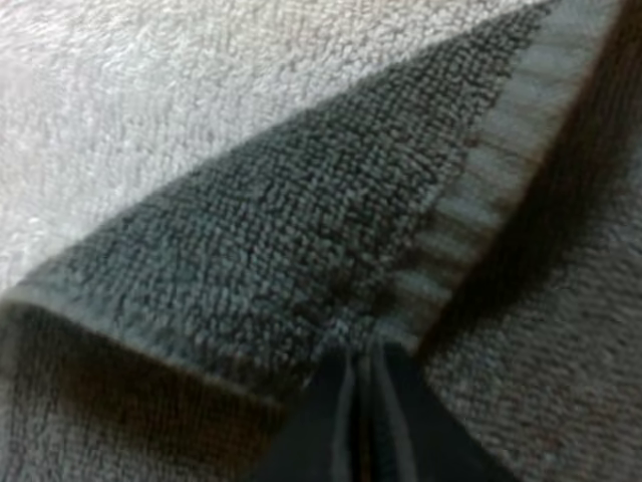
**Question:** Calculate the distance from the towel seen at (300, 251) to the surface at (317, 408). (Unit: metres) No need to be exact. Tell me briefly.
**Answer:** Approximately 0.04 m.

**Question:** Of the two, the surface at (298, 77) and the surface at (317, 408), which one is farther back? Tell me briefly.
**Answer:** It would be the surface at (298, 77).

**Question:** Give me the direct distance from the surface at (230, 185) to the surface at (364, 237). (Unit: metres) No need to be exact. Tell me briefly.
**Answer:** About 0.03 m.

